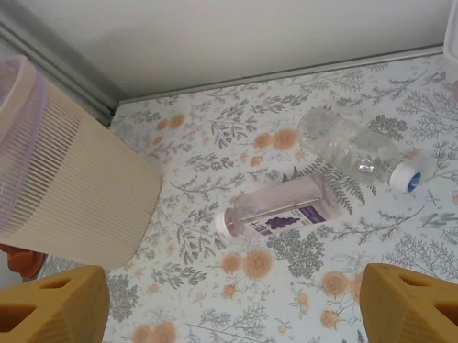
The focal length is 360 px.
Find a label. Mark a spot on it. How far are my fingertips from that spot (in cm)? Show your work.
Where the fingertips would meet: pixel (234, 283), depth ≈ 9.4 cm
Label: pixel (289, 220), depth ≈ 45.7 cm
Forward = object depth - fingertip depth = 45.7 - 9.4 = 36.3 cm
Right of the fingertips ≈ 7.2 cm
Down from the fingertips ≈ 5.3 cm
Distance = √(forward² + right² + down²) = √(36.3² + 7.2² + 5.3²) = 37.4 cm
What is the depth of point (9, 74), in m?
0.55
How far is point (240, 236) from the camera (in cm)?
52.2
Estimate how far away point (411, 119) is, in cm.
47.4
